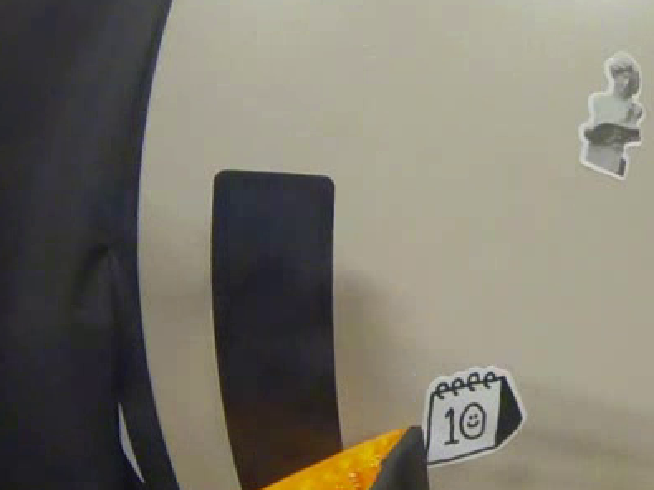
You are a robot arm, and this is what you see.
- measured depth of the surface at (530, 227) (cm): 16.9
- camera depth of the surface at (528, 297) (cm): 17.0
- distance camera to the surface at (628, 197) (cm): 18.2
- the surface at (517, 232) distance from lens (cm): 16.8
